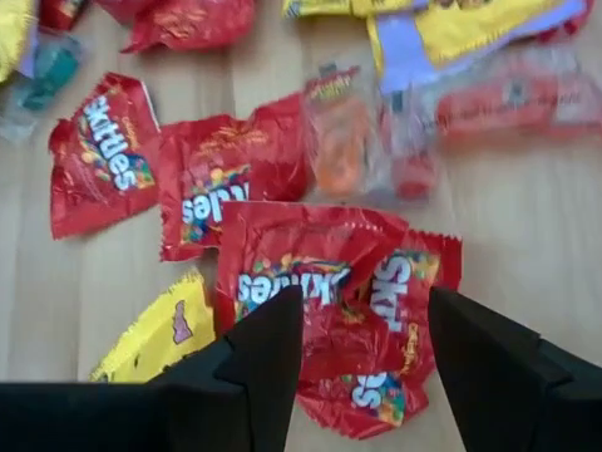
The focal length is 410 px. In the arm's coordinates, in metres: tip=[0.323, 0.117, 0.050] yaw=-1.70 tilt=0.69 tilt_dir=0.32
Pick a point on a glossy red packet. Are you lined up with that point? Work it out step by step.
Glossy red packet: at (232, 158)
Going straight down, the gripper lands at: (396, 307)
Offset right in the image ≈ -0.070 m
Offset up in the image ≈ 0.066 m
Image right, in the arm's axes = (cos(yaw), sin(yaw)) = (cos(-1.70), sin(-1.70)) = (-0.129, -0.992)
Image up, in the arm's axes = (-sin(yaw), cos(yaw)) = (0.992, -0.129)
Move = offset right · image right + offset up · image up = -0.070 · (-0.129, -0.992) + 0.066 · (0.992, -0.129) = (0.075, 0.061) m
Target = tip + move = (0.323, 0.117) + (0.075, 0.061) = (0.398, 0.178) m
Distance to move = √(0.075² + 0.061²) = 0.097 m
Lined up (within 0.02 m)? 0.097 ≥ 0.02, so no
